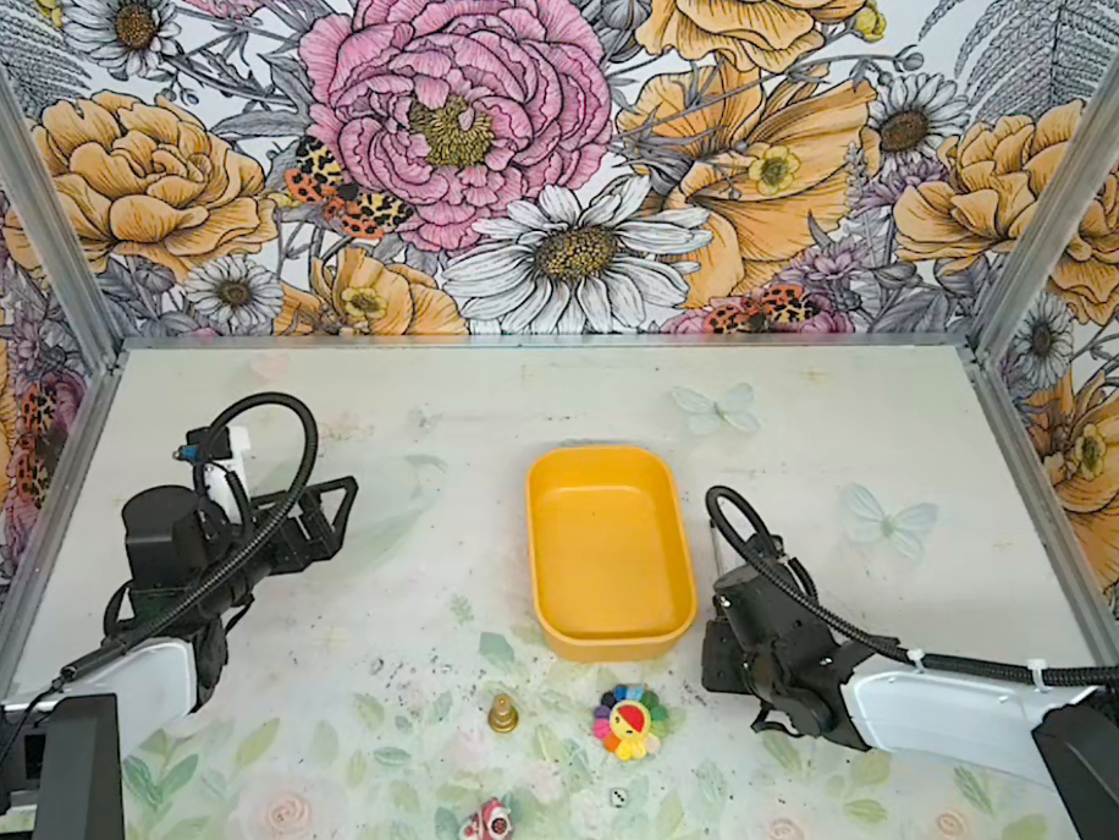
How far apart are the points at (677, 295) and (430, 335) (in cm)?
33.9
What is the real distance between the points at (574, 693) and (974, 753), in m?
0.416
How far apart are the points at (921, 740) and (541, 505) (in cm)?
51.1
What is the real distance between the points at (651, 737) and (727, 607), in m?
0.194
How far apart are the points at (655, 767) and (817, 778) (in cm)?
15.3
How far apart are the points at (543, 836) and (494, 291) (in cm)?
66.8
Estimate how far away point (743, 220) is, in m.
1.138
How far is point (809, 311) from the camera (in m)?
1.259
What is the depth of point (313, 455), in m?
0.699
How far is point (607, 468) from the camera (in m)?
1.060
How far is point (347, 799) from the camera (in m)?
0.862
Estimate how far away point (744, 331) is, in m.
1.283
